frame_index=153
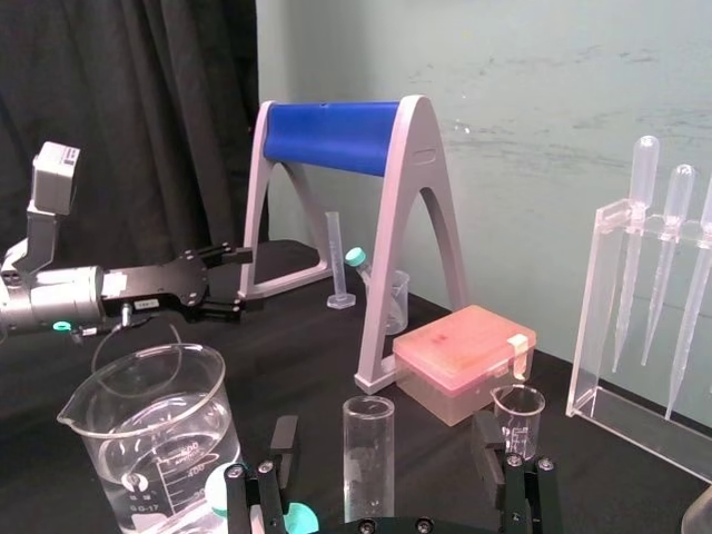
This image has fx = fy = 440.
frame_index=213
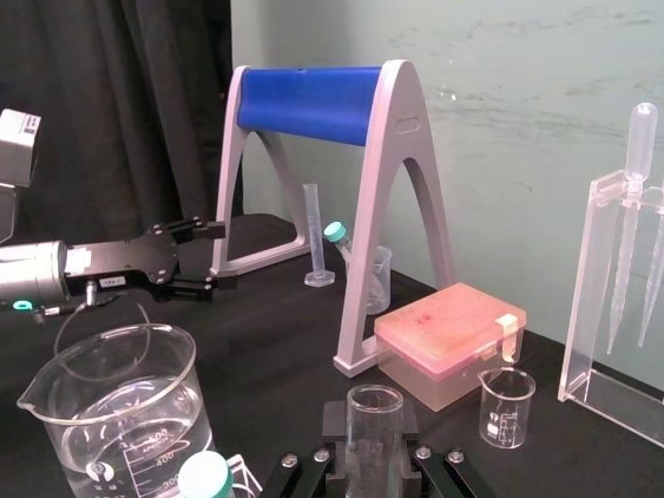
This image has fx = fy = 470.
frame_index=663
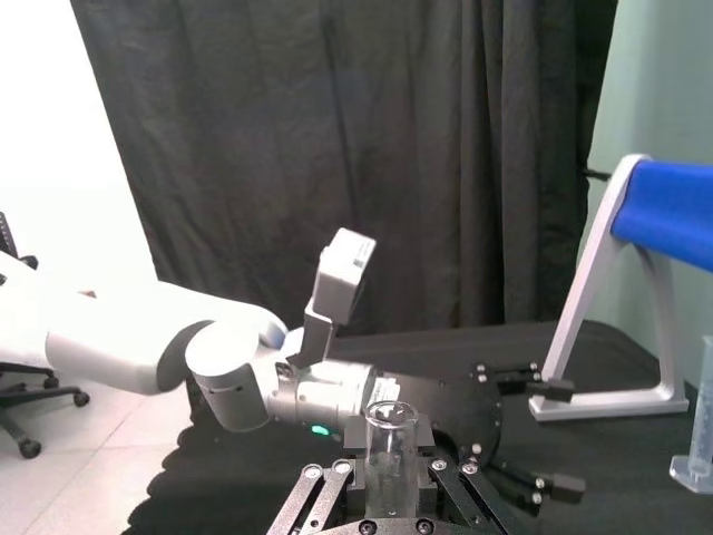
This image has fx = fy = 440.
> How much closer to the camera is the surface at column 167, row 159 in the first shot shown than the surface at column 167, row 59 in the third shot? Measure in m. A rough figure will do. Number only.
0.15
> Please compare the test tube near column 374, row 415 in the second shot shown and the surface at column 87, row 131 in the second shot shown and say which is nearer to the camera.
test tube near column 374, row 415 in the second shot shown
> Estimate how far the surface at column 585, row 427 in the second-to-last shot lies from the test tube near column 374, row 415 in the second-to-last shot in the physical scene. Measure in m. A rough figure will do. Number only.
0.29
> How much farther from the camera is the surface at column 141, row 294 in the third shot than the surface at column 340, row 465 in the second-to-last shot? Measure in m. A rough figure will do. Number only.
0.26
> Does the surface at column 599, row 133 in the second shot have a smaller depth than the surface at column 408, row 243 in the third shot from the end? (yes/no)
Yes.
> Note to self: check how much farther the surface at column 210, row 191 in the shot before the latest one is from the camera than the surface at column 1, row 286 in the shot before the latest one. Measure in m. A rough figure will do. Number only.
0.59
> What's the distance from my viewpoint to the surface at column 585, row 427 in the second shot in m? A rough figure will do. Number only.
0.36
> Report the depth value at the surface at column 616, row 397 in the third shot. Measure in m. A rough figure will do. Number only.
0.48
